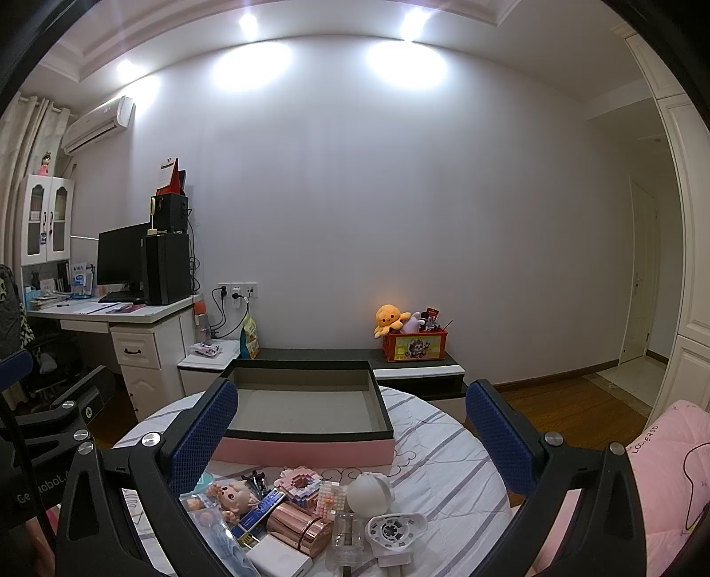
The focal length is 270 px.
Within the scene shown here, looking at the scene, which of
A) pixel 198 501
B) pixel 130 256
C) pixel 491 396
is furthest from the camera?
pixel 130 256

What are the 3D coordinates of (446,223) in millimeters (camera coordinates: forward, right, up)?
(1470, 556, 472)

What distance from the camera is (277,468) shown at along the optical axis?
29.5 cm

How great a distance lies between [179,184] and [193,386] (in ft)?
3.533

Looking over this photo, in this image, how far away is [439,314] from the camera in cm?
157.1

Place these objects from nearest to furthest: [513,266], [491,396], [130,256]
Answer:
1. [491,396]
2. [130,256]
3. [513,266]

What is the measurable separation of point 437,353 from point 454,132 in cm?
134.5

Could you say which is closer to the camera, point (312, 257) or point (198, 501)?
point (198, 501)

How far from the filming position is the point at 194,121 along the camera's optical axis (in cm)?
123.6

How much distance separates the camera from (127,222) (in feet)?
4.339

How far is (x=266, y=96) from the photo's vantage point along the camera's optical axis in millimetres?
1246

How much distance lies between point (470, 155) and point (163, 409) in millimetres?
1851

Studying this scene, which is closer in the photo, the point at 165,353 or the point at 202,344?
the point at 165,353

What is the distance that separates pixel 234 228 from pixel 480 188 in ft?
4.844

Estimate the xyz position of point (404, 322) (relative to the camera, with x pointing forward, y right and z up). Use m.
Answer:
(1.396, 0.278, -0.091)

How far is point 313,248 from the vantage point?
1451 mm

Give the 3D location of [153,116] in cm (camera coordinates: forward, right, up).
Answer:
(118.6, -137.9, 131.3)

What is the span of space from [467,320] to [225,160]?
1756 millimetres

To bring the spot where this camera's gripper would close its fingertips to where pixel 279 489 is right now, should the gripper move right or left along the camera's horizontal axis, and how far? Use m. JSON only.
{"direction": "left", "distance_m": 0.079}

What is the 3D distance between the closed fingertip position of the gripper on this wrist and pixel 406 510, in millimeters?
222

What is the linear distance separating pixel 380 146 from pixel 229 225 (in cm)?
96.6

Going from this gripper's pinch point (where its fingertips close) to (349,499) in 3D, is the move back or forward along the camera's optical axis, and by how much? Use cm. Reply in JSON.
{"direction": "forward", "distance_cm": 8.7}

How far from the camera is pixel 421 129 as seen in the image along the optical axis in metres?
1.352

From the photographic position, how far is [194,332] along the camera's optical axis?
1348 millimetres

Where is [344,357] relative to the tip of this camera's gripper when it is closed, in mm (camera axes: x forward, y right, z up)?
(1313, -34, -246)

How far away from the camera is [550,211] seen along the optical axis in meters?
1.487
